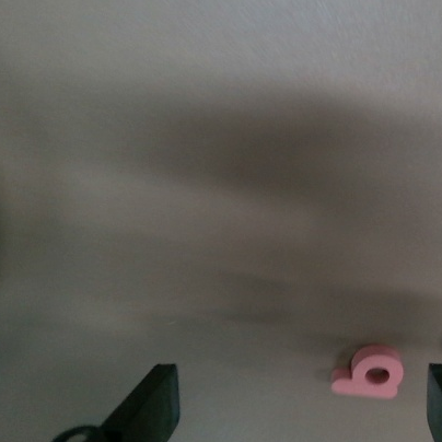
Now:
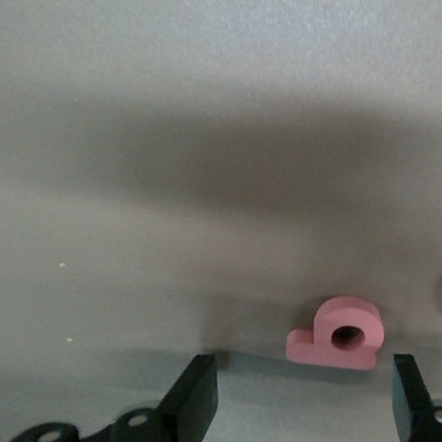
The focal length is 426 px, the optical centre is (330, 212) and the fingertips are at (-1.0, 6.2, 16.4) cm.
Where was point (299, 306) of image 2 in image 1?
[340, 351]
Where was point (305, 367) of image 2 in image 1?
[346, 398]
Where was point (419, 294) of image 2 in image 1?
[429, 343]
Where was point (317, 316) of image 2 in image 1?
[354, 359]
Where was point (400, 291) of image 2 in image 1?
[415, 341]
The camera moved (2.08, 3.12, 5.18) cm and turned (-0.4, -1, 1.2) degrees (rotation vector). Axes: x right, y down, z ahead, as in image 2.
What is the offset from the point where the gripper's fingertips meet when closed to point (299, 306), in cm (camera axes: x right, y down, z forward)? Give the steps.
Same point in image 1: (340, 351)
Lens distortion: small
Without the rotation = (340, 351) rotated by (0.4, 1, -1.2) degrees = (350, 347)
Shift in x = 350 − 299 = 51 px
Pixels from centre = 350 − 330 = 20 px
Depth = (focal length × move right − pixels from centre × move ahead) / shift = (426 × 2.08 − 20 × 5.18) / 51 = (886.08 − 103.6) / 51 = 782.48 / 51 = 15.3 cm
Right of the camera = (x − centre x) × depth / focal length = (299 − 330) × 15.3 / 426 = -1.1 cm
Down from the camera = (y − centre y) × depth / focal length = (306 − 212) × 15.3 / 426 = 3.4 cm
From the fingertips = (right, down, depth) − fingertips = (-1.1, 3.4, 15.3) − (-1.0, 6.2, 16.4) = (-0.1, -2.8, -1.1) cm
Would the fingertips close on that exact spot? no
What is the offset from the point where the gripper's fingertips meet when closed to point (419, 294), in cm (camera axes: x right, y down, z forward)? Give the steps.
Same point in image 1: (429, 343)
Lens distortion: small
Without the rotation = (429, 343) rotated by (0.4, 1, -1.2) degrees = (439, 338)
Shift in y = 338 − 294 = 44 px
Pixels from centre = 338 − 212 = 126 px
Depth = (focal length × move down − pixels from centre × move ahead) / shift = (426 × 3.12 − 126 × 5.18) / 44 = (1329.12 − 652.68) / 44 = 676.44 / 44 = 15.4 cm
Right of the camera = (x − centre x) × depth / focal length = (419 − 330) × 15.4 / 426 = 3.2 cm
Down from the camera = (y − centre y) × depth / focal length = (294 − 212) × 15.4 / 426 = 3.0 cm
From the fingertips = (right, down, depth) − fingertips = (3.2, 3.0, 15.4) − (-1.0, 6.2, 16.4) = (4.2, -3.2, -1.0) cm
Would the fingertips close on that exact spot? no
